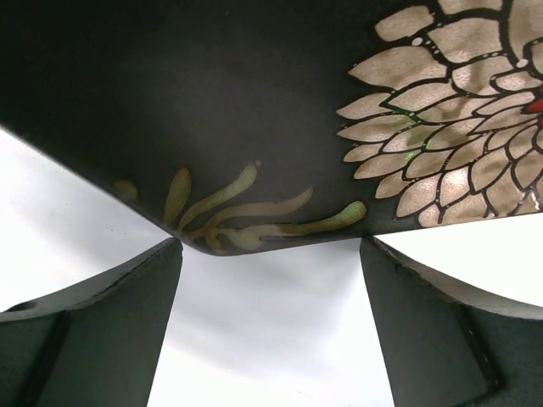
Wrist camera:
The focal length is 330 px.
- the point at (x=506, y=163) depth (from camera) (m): 0.10
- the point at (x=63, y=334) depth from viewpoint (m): 0.07
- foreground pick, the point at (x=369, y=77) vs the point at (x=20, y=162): point at (x=369, y=77)
